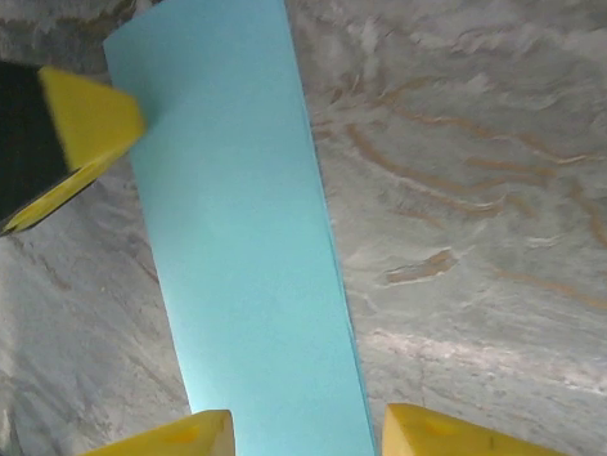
By how much does the camera's distance to the spot at pixel [365, 415] exceed its distance to the spot at pixel [556, 244]? Reply in plain English.

Measured from the camera, the spot at pixel [365, 415] sits behind the spot at pixel [556, 244] by 5.0 centimeters.

Which is closer to the camera if you compare the sheet at [243, 227] and the spot at pixel [404, 241]? Reply in plain English.

Of the spot at pixel [404, 241] and the sheet at [243, 227], the one nearer the lens is the spot at pixel [404, 241].

Along the viewing direction, how far away is the spot at pixel [563, 351]? Reply in plain English.

From the viewpoint of this photo, the spot at pixel [563, 351] is 13.5 centimeters away.

Give me the range from the camera to the spot at pixel [521, 406]. Reply in plain English.

The spot at pixel [521, 406] lies at roughly 14.5 centimeters from the camera.

How far apart, point to point, are the sheet at [243, 227] and the spot at pixel [365, 415]? Reply in plain English.

Going straight from the sheet at [243, 227] to the spot at pixel [365, 415] covers 8.4 centimeters.

How far from the camera would you say the spot at pixel [410, 89] is? Reply in plain English.

The camera is separated from the spot at pixel [410, 89] by 14.6 centimeters.

